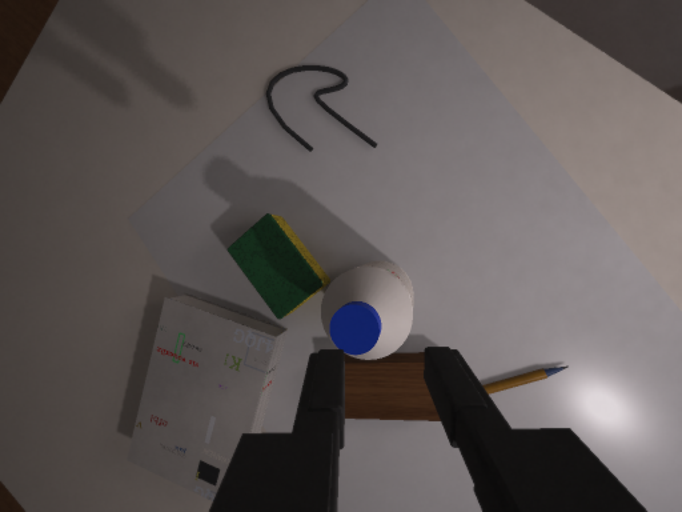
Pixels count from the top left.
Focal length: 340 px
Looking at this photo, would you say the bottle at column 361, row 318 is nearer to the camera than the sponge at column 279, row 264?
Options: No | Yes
Yes
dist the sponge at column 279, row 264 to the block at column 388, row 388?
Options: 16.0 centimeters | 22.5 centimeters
16.0 centimeters
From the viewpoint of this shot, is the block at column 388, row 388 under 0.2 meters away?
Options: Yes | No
No
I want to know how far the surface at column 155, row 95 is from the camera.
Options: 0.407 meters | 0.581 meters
0.407 meters
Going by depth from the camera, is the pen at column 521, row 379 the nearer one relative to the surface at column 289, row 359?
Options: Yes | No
Yes
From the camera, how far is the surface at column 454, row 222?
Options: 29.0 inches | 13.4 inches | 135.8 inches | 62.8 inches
13.4 inches
